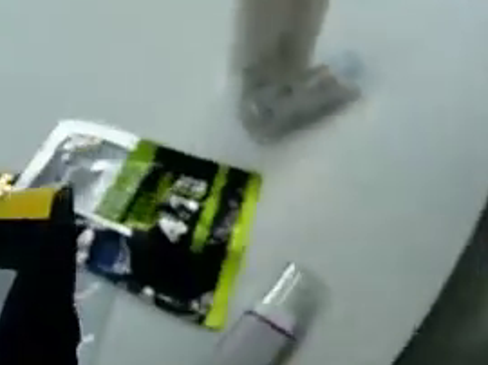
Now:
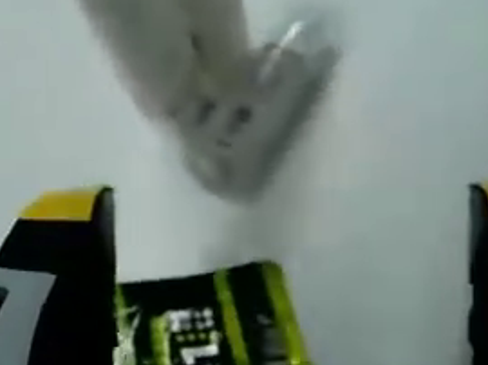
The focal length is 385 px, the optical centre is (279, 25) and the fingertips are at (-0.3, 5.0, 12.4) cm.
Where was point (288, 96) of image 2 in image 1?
[320, 99]
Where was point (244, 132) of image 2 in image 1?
[285, 101]
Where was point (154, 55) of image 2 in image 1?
[261, 30]
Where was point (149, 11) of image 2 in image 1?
[271, 11]
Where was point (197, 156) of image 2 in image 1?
[250, 101]
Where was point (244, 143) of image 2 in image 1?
[283, 107]
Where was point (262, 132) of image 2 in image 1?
[298, 106]
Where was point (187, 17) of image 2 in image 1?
[288, 25]
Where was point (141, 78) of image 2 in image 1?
[247, 39]
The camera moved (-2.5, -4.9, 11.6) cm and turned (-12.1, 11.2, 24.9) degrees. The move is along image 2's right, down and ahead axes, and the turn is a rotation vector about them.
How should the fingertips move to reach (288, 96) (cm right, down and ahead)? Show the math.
In image 1: (320, 99)
Lens distortion: small
Corrected for the turn = (320, 99) rotated by (12.1, -11.2, -24.9) degrees = (256, 11)
Disparity in y = 11 - 96 = -85 px
Pixels from centre = 11 - 25 = -14 px
Depth = (focal length × move down - pixels from centre × move ahead) / disparity = (385 × (-4.9) - (-14) × 11.6) / (-85) = (-1886.5 - (-162.4)) / (-85) = -1724.1 / (-85) = 20.3 cm
Right of the camera = (x - centre x) × depth / focal length = (288 - 279) × 20.3 / 385 = 0.5 cm
Down from the camera = (y - centre y) × depth / focal length = (96 - 25) × 20.3 / 385 = 3.7 cm
Offset = (right, down, depth) - fingertips = (0.5, 3.7, 20.3) - (-0.3, 5.0, 12.4) = (0.8, -1.3, 7.9) cm
Between the fingers? no
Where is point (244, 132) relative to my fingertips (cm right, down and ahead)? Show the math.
In image 1: (285, 101)
Lens distortion: small
Corrected for the turn = (285, 101) rotated by (12.1, -11.2, -24.9) degrees = (226, 28)
Disparity in y = 28 - 132 = -104 px
Pixels from centre = 28 - 25 = 3 px
Depth = (focal length × move down - pixels from centre × move ahead) / disparity = (385 × (-4.9) - 3 × 11.6) / (-104) = (-1886.5 - 34.8) / (-104) = -1921.3 / (-104) = 18.5 cm
Right of the camera ≈ -1.7 cm
Down from the camera ≈ 5.3 cm
Offset = (right, down, depth) - fingertips = (-1.7, 5.3, 18.5) - (-0.3, 5.0, 12.4) = (-1.4, 0.3, 6.1) cm
Between the fingers? no
